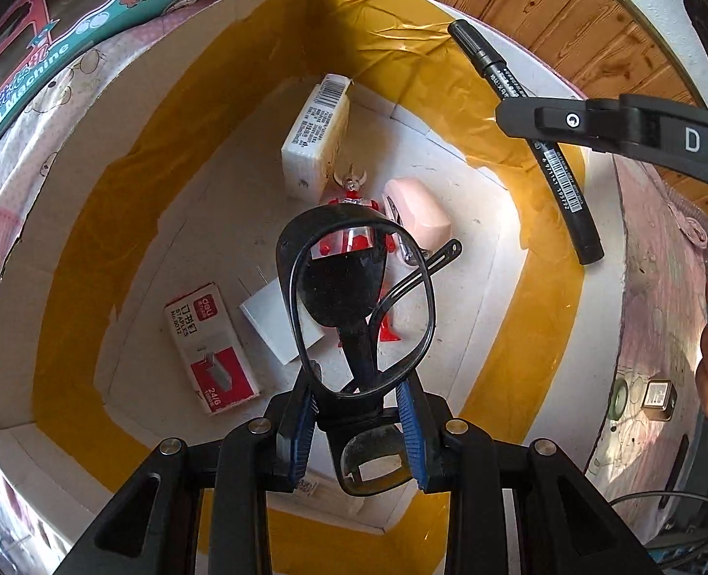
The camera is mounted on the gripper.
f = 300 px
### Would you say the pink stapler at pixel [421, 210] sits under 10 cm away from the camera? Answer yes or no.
No.

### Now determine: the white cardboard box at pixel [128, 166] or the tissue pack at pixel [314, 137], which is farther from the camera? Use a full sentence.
Measured from the camera, the farther of the white cardboard box at pixel [128, 166] and the tissue pack at pixel [314, 137] is the tissue pack.

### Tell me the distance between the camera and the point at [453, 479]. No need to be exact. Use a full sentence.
The point at [453, 479] sits 6 cm from the camera.

